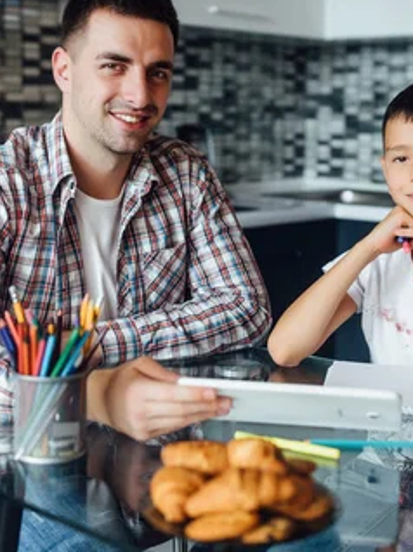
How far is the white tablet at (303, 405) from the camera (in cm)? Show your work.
Edges: (178, 383), (400, 399)
Real size across the line of sight ≈ 24.5 cm
Size in the image = √((400 - 178)² + (399 - 383)²) = 223 px
Focal length ≈ 970 px
Distance = focal length · real size / size in the image = 970 · 24.5 / 223 = 106.6 cm
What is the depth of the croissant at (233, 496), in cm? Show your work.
Edges: (185, 502), (295, 490)
Real size across the line of sight ≈ 9.8 cm
Size in the image = √((295 - 185)² + (502 - 490)²) = 111 px
Distance = focal length · real size / size in the image = 970 · 9.8 / 111 = 85.6 cm
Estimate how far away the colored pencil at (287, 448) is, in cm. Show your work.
Edges: (234, 438), (340, 454)
Real size across the line of sight ≈ 11.7 cm
Size in the image = √((340 - 234)² + (454 - 438)²) = 107 px
Distance = focal length · real size / size in the image = 970 · 11.7 / 107 = 106.1 cm
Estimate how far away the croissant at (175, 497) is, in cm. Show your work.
Edges: (188, 469), (166, 520)
Real size across the line of sight ≈ 5.2 cm
Size in the image = √((188 - 166)² + (520 - 469)²) = 56 px
Distance = focal length · real size / size in the image = 970 · 5.2 / 56 = 90.1 cm
